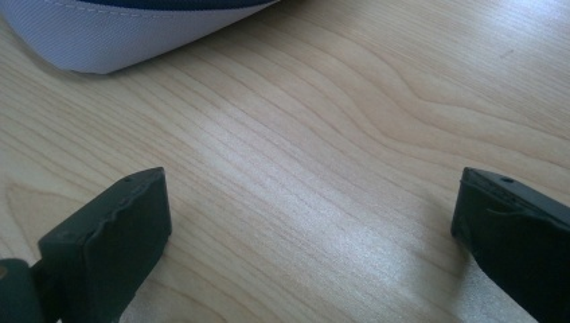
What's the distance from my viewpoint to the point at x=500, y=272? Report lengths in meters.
0.069 meters.
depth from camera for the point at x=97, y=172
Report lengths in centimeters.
10.6 centimeters.
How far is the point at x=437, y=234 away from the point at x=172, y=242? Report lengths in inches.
3.4 inches.
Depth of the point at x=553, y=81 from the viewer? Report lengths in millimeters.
124 millimeters.
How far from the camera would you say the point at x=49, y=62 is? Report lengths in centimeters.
12.4 centimeters.
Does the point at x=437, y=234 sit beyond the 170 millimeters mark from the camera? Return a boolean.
False
